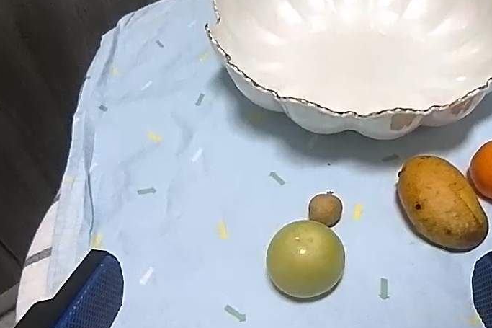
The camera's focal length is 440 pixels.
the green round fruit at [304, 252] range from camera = 24 cm
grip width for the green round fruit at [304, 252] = 5 cm
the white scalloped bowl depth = 44 cm
